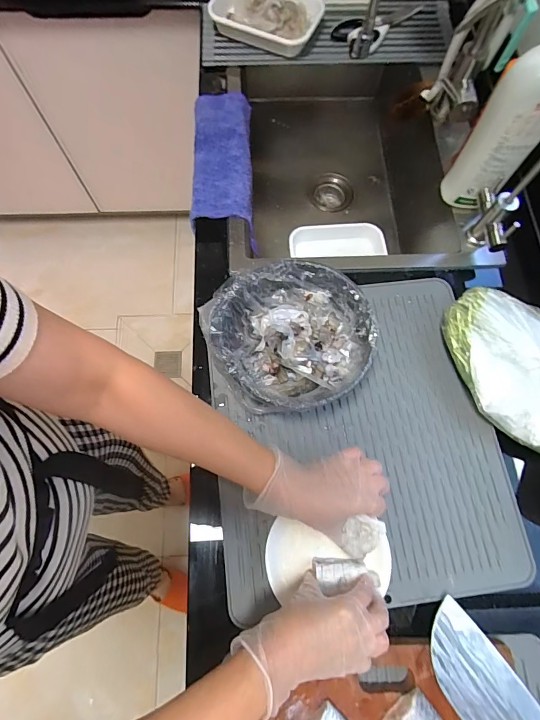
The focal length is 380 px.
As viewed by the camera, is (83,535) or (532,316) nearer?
(83,535)

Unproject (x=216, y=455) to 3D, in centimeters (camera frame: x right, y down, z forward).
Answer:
(-5.3, 9.5, 37.1)

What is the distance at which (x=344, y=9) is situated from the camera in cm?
74.7

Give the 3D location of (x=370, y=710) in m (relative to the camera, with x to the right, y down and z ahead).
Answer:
(0.111, 0.388, 0.416)

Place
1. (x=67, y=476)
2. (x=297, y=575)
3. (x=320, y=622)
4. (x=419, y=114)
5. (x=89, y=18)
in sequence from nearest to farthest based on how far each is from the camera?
1. (x=320, y=622)
2. (x=67, y=476)
3. (x=297, y=575)
4. (x=419, y=114)
5. (x=89, y=18)

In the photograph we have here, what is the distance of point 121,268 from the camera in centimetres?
161.8

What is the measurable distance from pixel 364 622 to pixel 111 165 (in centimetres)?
144.4

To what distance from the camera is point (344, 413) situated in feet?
1.781

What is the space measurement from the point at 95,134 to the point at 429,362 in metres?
1.210

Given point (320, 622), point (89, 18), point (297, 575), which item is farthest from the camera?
point (89, 18)

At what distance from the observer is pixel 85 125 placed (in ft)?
3.724

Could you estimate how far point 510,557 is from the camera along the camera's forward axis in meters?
0.487

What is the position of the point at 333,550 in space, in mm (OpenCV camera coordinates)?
(80, 239, 472)

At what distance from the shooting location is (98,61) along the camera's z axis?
94.6 cm

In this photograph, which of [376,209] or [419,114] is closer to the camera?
[419,114]

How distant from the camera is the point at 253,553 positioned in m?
0.490

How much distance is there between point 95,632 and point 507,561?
133.4 centimetres

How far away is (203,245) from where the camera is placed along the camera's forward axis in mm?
1766

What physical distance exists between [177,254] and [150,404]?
138.7 cm

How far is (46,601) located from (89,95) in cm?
121.5

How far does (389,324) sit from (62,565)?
1.731 feet

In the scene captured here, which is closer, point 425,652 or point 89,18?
point 425,652

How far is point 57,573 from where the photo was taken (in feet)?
1.288
